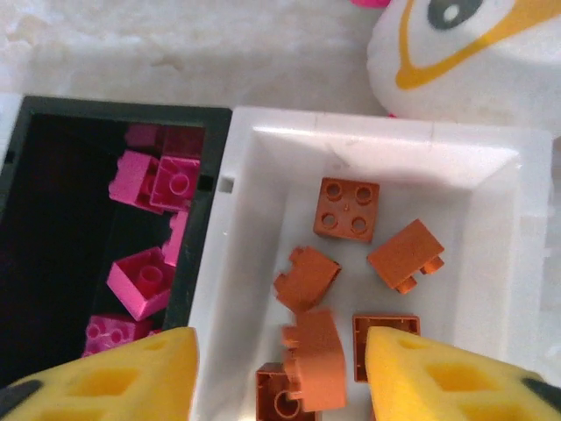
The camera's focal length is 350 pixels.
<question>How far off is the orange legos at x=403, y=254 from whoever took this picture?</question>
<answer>Around 0.16 m.</answer>
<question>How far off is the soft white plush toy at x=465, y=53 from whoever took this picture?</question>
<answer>Around 0.14 m.</answer>
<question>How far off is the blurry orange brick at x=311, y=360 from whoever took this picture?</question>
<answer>Around 0.14 m.</answer>
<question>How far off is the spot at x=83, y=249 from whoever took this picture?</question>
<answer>Around 0.22 m.</answer>
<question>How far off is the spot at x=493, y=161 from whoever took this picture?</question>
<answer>Around 0.13 m.</answer>
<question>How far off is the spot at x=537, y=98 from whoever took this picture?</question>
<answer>Around 0.13 m.</answer>
